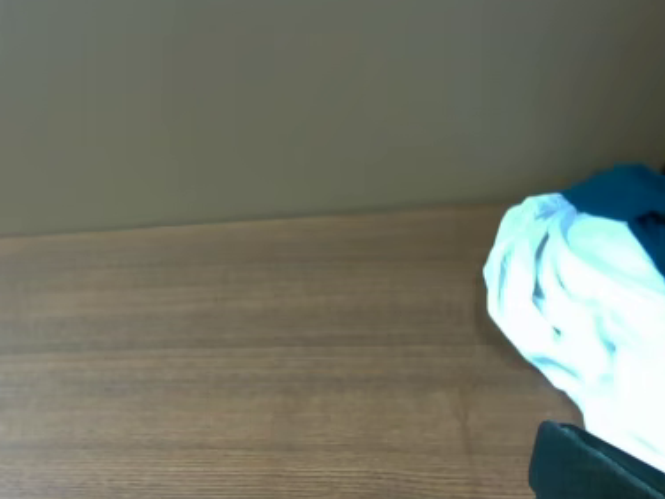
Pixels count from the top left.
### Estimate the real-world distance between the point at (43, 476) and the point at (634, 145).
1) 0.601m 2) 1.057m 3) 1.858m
1

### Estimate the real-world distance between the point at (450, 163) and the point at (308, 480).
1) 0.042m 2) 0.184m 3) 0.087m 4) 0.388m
4

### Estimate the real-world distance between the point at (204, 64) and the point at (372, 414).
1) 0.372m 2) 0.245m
1

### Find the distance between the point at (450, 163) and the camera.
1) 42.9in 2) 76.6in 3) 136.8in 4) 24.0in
4

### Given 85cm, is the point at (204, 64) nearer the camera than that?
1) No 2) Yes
2

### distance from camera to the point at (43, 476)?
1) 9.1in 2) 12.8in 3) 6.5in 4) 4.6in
2

